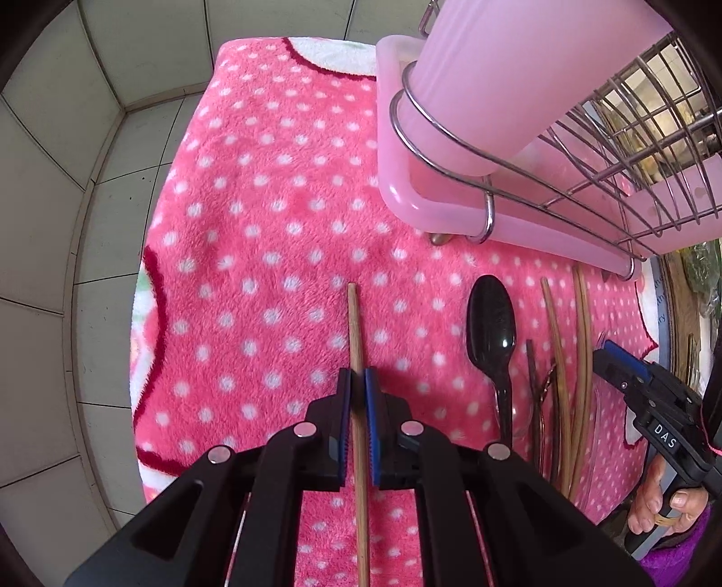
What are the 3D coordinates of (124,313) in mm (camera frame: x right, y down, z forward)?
(-575, 18, 505)

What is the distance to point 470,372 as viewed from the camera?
0.14m

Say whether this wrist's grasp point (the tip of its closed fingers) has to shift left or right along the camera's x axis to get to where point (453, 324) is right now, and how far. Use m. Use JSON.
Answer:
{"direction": "right", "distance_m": 0.050}

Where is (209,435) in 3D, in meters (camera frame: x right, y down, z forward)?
(-0.068, 0.059, 0.104)

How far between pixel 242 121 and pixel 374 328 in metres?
0.14

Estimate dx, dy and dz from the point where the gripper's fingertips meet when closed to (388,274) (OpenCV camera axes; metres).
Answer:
(0.015, -0.051, 0.006)

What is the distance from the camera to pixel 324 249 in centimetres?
13.1

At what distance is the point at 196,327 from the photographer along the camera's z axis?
0.11m

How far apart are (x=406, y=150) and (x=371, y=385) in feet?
0.33

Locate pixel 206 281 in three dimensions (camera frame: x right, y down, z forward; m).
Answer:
(-0.071, -0.011, 0.116)

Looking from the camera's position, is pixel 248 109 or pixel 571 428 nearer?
pixel 248 109

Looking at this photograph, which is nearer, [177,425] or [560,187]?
[177,425]

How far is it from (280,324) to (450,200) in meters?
0.09

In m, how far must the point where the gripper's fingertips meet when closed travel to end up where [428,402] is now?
0.04

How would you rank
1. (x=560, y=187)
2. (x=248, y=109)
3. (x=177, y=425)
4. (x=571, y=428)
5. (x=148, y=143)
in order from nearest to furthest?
1. (x=177, y=425)
2. (x=248, y=109)
3. (x=571, y=428)
4. (x=560, y=187)
5. (x=148, y=143)

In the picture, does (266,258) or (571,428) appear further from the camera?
(571,428)

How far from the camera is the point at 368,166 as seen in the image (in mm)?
142

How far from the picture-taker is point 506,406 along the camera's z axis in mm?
133

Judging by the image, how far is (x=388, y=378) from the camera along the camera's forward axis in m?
0.13

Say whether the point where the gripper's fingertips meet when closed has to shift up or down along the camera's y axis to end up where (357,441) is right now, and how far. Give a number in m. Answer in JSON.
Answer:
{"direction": "down", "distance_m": 0.028}

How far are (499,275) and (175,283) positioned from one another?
175mm

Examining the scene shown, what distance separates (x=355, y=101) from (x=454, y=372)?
176 millimetres

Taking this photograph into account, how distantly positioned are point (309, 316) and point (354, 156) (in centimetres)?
9.3

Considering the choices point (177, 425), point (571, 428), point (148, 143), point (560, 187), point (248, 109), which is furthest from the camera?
point (148, 143)

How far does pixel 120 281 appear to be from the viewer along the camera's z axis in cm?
51.0

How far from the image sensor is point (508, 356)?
134 mm

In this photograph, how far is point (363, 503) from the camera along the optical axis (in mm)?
113
